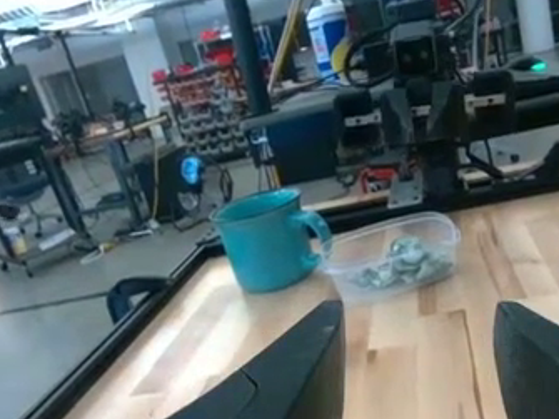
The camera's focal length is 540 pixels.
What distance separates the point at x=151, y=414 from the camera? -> 1.4 ft
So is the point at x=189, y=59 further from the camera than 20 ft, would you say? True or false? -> false
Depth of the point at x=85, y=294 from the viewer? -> 9.8 ft
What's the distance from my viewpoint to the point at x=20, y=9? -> 14.5 ft
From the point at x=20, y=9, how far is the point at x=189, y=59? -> 4.0 ft
